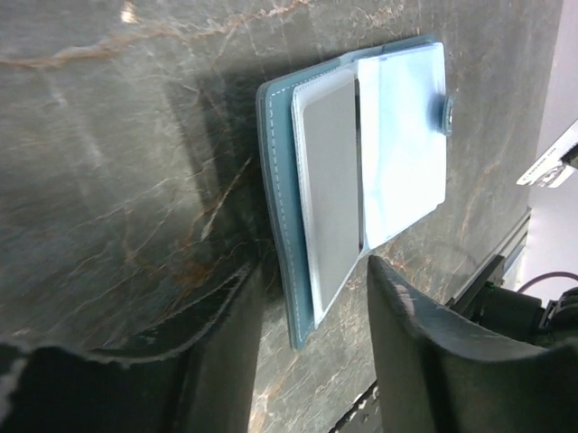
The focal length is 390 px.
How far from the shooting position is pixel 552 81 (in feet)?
1.82

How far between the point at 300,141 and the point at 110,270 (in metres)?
0.07

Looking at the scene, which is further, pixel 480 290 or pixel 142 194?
pixel 480 290

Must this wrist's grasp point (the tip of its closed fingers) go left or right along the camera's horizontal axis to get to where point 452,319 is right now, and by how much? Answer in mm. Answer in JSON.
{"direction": "right", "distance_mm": 27}

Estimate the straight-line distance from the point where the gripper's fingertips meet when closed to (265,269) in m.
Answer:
0.02

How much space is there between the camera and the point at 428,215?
0.28 m

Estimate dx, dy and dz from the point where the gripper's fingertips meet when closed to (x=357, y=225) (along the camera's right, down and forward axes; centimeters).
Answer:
(2.3, -1.5, 3.5)

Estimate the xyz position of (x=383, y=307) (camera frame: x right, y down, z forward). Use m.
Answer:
(0.027, 0.025, 0.108)

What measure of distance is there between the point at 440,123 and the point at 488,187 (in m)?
0.22

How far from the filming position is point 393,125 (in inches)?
7.45

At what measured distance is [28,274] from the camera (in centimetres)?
9.6

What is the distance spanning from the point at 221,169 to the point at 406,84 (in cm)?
10.9

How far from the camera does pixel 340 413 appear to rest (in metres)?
0.24

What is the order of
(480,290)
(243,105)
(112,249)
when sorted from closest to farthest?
(112,249) < (243,105) < (480,290)

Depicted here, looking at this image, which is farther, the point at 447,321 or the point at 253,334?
the point at 253,334

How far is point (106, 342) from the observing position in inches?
4.49

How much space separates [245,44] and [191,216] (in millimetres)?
59

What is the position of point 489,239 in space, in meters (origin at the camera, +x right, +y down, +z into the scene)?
(0.238, 0.027, 0.445)

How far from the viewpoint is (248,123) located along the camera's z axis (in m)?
0.14

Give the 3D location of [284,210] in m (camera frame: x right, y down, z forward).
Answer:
(-0.001, -0.002, 0.130)

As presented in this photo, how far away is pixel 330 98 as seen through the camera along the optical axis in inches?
5.57

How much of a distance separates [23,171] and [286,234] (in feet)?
0.24

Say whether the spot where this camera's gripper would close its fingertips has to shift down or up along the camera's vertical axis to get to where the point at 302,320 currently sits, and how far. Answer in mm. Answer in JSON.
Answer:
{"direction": "down", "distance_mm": 21}

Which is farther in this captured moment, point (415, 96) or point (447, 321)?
point (415, 96)

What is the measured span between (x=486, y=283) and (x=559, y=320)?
0.09 metres

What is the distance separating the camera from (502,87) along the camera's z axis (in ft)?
1.19

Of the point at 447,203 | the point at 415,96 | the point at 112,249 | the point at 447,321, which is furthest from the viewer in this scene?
the point at 447,203
